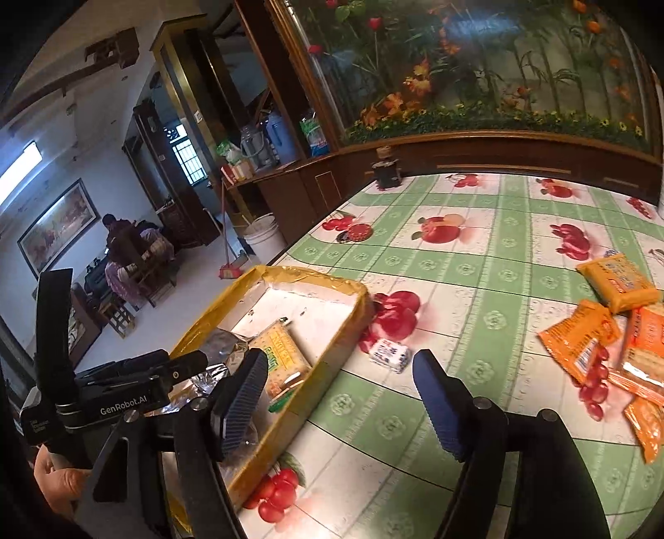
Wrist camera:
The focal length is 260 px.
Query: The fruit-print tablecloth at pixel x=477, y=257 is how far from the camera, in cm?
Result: 27.4 centimeters
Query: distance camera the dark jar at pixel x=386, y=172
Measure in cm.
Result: 51.5 centimeters
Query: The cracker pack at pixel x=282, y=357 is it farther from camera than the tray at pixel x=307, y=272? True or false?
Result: false
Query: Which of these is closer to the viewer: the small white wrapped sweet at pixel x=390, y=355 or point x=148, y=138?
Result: the small white wrapped sweet at pixel x=390, y=355
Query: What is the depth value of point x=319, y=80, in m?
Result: 1.056 meters
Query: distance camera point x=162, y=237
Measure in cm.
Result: 267.4 centimeters
